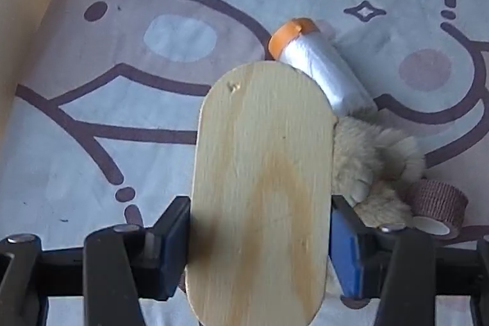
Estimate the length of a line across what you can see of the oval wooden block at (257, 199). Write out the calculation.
Physical span ~ 4.0 cm
Edges: (192, 195), (329, 205)
Apparent span = sqrt((329 - 192)**2 + (205 - 195)**2) = 137 px
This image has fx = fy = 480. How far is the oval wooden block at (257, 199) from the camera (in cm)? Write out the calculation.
Distance from the camera = focal length * physical span / apparent span = 480 * 4.0 / 137 = 14.0 cm
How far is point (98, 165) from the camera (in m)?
0.353
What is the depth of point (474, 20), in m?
0.420
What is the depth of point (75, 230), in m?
0.327
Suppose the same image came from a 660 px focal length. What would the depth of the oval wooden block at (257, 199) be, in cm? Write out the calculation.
Distance from the camera = focal length * physical span / apparent span = 660 * 4.0 / 137 = 19.3 cm
